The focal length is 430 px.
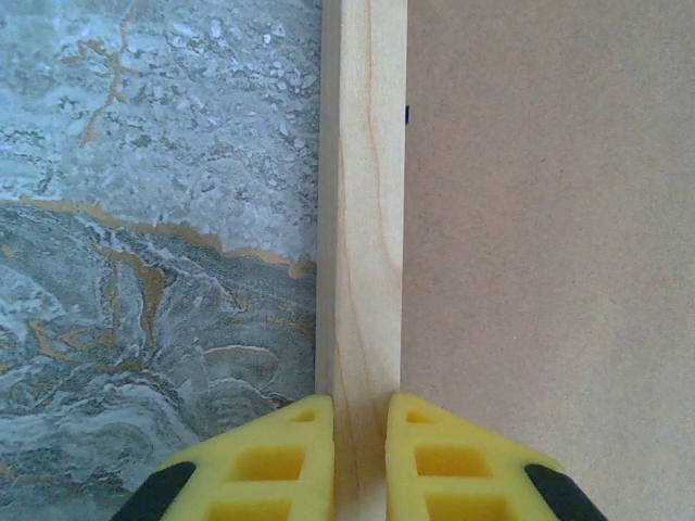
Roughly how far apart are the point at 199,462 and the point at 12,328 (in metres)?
0.05

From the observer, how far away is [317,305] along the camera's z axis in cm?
9.7

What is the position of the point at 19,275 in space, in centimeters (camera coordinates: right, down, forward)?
(-6.2, 0.3, 7.9)

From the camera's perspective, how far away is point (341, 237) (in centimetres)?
8.6

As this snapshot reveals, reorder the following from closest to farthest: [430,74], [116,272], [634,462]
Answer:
[116,272] → [430,74] → [634,462]

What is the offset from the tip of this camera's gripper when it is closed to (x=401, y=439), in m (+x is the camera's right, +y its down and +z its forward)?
(0.007, -0.006, -0.023)

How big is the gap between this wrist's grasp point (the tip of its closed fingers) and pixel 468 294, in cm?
4.3

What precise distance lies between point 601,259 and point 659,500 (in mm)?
82

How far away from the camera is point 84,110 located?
0.269 feet

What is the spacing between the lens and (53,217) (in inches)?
3.17

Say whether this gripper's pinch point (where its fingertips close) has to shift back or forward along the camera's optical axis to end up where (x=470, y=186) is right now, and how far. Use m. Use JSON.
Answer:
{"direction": "forward", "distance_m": 0.018}

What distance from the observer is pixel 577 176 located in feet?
0.40

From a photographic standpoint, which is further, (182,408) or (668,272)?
(668,272)

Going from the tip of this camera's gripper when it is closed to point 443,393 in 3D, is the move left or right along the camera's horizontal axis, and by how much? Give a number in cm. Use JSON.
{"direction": "right", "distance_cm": 2.2}

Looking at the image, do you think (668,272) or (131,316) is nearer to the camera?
(131,316)

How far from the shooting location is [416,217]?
0.11 m

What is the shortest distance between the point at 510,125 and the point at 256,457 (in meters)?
0.10

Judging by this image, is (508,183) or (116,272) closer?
(116,272)

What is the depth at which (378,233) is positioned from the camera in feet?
0.29

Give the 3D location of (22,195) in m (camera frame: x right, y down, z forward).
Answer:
(-0.062, -0.012, 0.079)

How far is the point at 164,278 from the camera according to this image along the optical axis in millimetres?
88

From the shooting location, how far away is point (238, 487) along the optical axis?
5.8 cm

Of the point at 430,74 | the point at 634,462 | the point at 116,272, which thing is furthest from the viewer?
the point at 634,462

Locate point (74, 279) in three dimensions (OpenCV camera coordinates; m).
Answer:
(-0.054, 0.004, 0.082)

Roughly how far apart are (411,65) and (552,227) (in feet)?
0.19

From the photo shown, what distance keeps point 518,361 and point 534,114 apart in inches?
2.69
